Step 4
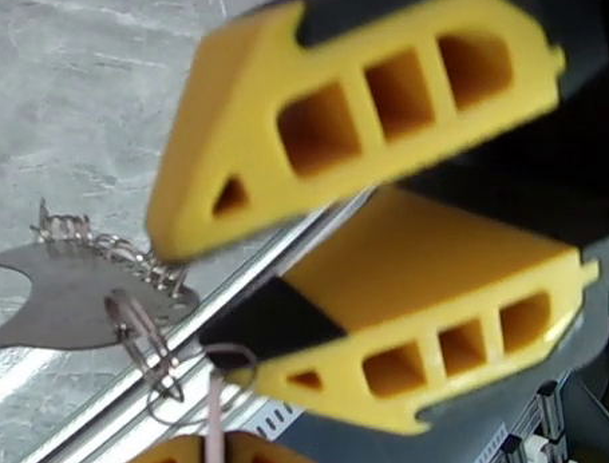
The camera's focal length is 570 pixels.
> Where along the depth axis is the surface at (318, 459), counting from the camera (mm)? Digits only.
518
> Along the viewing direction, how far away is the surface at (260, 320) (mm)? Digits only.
97
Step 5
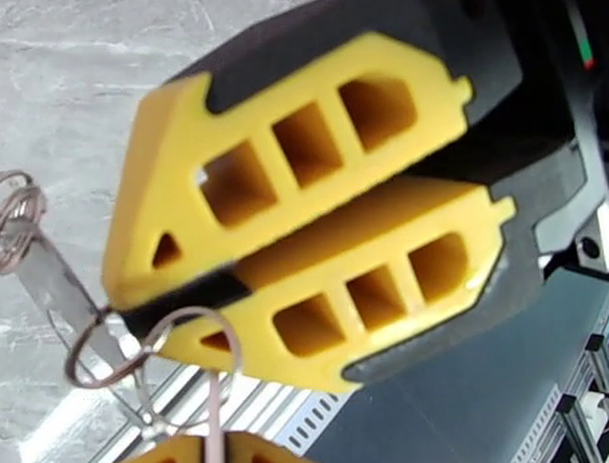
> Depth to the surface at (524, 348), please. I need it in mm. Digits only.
665
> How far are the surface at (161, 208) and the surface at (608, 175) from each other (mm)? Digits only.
94
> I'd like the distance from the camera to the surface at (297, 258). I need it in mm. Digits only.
88
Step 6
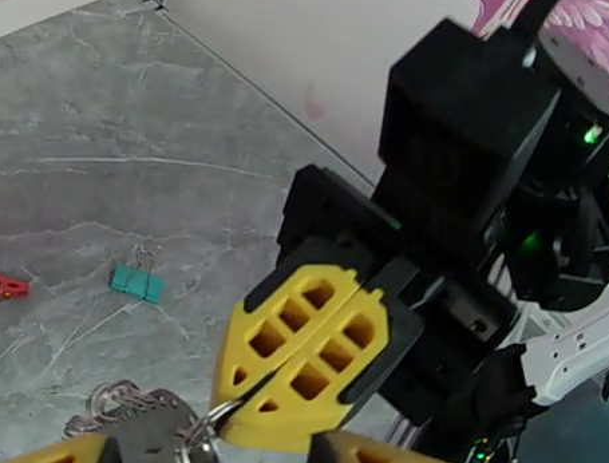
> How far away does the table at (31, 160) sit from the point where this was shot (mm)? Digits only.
584
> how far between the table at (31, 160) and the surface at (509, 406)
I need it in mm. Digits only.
579
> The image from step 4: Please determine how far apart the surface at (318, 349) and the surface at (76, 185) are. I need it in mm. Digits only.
308
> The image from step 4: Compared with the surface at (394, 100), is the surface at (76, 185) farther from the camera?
yes
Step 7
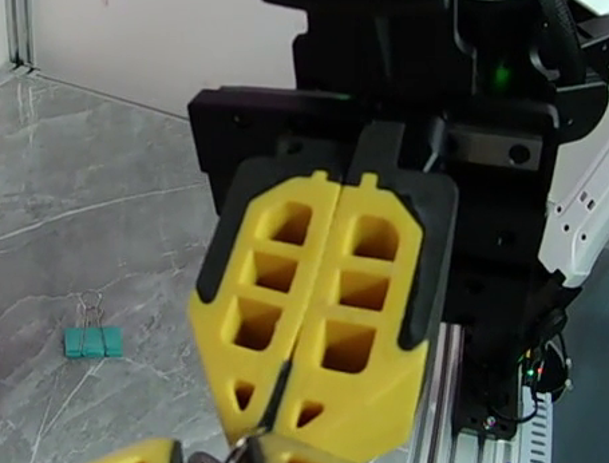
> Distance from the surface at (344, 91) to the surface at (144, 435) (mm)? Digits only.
377
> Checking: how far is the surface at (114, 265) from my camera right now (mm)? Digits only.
551
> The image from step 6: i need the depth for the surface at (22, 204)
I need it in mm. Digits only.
547
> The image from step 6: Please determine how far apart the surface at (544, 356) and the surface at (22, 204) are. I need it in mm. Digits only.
558
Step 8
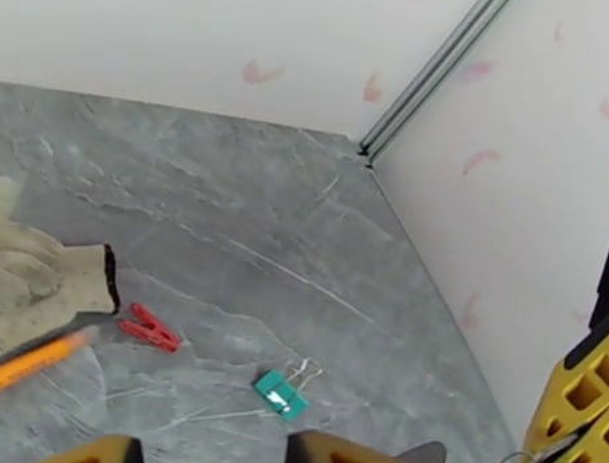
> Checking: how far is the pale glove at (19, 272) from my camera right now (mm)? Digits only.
403
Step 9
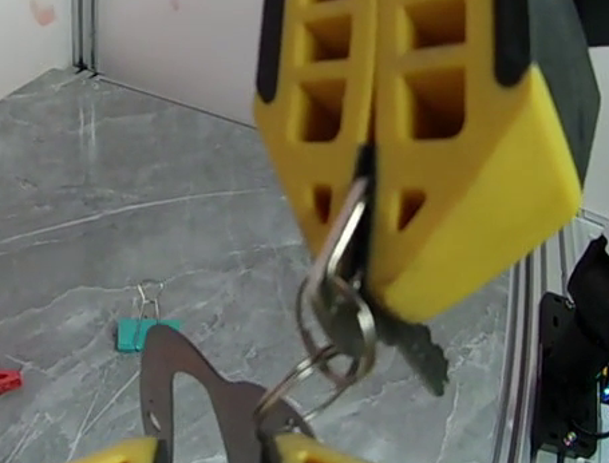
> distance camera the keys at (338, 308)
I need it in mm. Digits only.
82
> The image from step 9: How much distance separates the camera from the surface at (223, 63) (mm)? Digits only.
799
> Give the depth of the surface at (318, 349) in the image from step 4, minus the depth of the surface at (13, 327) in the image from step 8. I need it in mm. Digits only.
-306
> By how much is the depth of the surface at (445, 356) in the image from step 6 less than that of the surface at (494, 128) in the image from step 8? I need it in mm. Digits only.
656
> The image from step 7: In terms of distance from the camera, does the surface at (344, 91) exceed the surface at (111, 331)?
no
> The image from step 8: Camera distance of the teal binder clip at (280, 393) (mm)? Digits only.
524
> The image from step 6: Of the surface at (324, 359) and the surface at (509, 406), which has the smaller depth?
surface at (324, 359)
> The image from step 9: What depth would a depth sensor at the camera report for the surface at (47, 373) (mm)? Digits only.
399
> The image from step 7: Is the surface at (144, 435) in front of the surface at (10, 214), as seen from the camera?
yes
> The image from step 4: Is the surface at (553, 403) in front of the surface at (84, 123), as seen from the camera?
no
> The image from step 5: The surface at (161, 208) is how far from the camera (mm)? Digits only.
78
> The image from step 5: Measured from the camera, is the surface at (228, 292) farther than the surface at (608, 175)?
no
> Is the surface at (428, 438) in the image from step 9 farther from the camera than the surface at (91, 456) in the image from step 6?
yes
